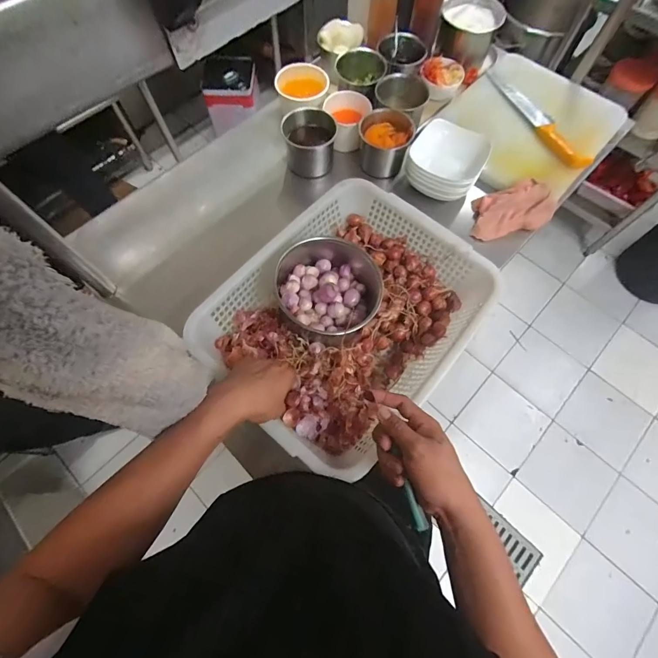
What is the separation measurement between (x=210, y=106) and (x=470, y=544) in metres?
1.840

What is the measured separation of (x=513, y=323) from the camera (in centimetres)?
153.0

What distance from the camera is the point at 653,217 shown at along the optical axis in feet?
4.977

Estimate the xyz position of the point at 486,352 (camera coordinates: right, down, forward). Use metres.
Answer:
(0.701, 0.106, 1.552)

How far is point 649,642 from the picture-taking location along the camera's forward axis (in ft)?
3.691

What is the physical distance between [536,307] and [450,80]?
116.4 cm

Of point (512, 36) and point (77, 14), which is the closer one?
point (77, 14)

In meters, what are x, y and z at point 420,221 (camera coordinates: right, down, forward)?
(0.161, -0.189, 0.611)

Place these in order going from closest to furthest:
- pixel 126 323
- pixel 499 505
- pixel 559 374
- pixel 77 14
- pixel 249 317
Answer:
pixel 77 14, pixel 126 323, pixel 249 317, pixel 499 505, pixel 559 374

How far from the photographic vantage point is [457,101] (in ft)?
2.876

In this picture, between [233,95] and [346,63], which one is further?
[233,95]

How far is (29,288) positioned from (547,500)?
1648 millimetres

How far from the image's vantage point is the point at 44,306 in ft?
0.454

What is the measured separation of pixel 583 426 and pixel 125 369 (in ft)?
5.552

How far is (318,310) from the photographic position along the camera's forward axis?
0.596 m

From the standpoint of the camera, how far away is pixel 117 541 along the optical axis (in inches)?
13.18

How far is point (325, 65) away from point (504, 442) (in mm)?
1423

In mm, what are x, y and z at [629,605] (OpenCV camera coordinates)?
(1009, 927, 1168)

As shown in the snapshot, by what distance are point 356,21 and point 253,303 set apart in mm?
760

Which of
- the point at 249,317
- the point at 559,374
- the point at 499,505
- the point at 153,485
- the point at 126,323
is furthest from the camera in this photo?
the point at 559,374

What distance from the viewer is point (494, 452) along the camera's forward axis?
54.56 inches

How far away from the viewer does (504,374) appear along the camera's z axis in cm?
151.7
